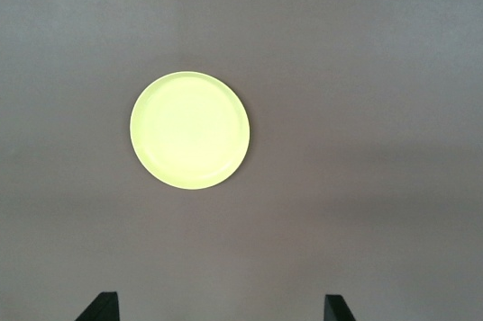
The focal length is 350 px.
* **the yellow plate at <188, 121> z-depth:** 21.5 inches.
* **up-down alignment to the yellow plate at <188, 121>, tool frame:** 4.0 inches up.
* **lateral gap to the yellow plate at <188, 121>:** 3.1 inches to the left.
